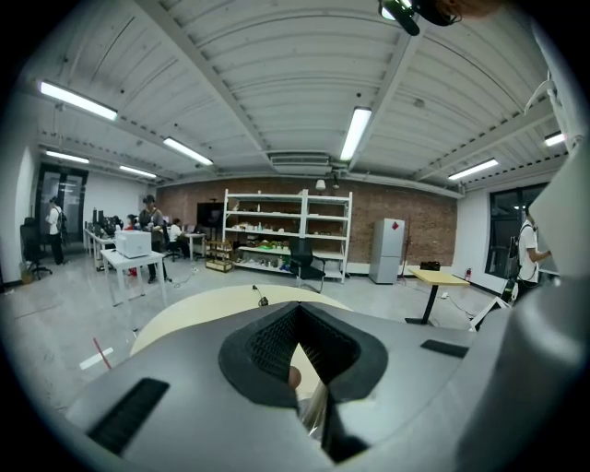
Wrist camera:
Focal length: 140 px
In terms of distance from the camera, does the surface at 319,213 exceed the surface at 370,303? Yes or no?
Yes
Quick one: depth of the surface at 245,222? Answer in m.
Approx. 3.4 m
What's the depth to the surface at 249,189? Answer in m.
Approx. 3.7 m
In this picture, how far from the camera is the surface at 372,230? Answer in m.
Approx. 3.3 m
